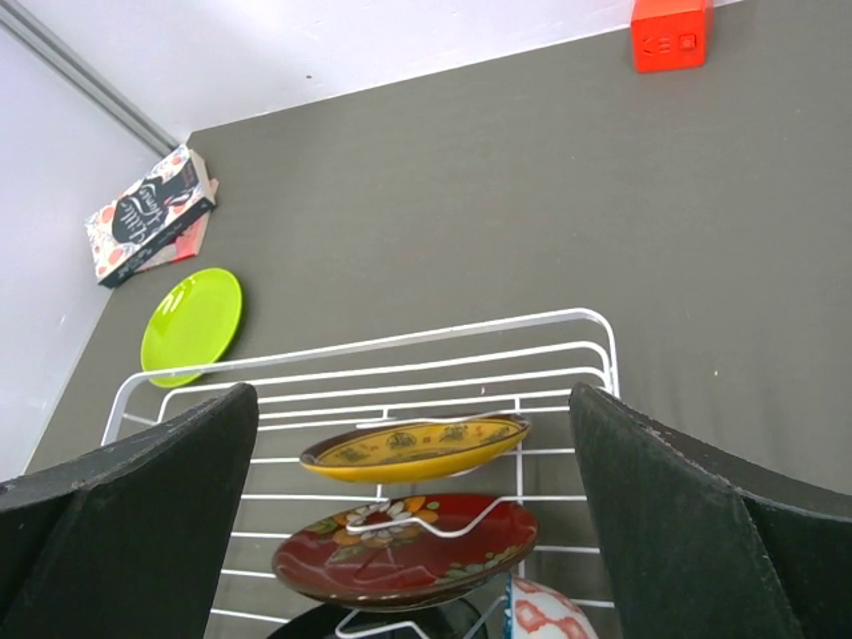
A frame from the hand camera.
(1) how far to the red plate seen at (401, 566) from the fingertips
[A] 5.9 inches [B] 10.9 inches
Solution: A
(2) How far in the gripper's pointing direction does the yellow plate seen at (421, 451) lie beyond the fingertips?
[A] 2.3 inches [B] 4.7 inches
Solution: A
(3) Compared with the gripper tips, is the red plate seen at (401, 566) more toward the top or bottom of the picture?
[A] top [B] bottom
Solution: B
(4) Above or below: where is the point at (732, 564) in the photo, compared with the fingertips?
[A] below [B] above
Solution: A
